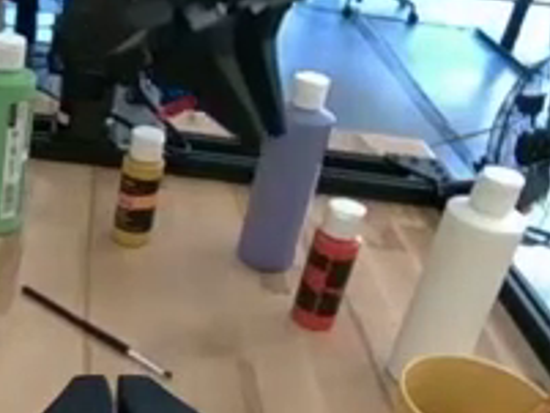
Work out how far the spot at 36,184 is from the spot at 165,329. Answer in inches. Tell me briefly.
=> ~9.4 inches
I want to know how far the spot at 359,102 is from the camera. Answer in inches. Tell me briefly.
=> Depth: 144.4 inches.
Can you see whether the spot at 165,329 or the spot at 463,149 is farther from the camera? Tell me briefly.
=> The spot at 463,149, by depth.
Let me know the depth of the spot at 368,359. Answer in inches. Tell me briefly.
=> 27.0 inches.
